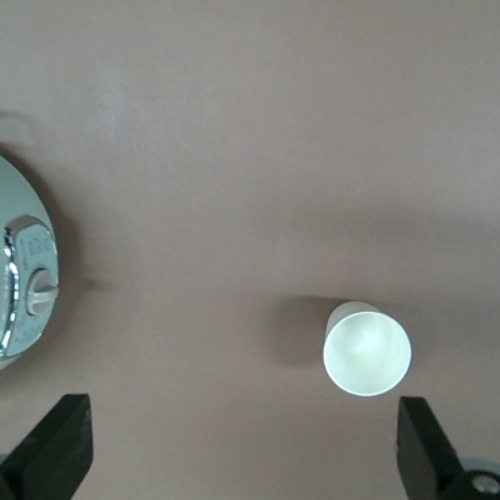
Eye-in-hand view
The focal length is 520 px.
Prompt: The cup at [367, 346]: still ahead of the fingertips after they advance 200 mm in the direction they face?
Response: Yes

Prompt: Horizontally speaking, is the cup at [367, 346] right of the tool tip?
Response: Yes

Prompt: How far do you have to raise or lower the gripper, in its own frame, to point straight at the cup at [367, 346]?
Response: 92 mm down

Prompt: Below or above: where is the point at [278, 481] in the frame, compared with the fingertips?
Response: Below

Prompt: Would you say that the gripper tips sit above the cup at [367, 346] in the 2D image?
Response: No

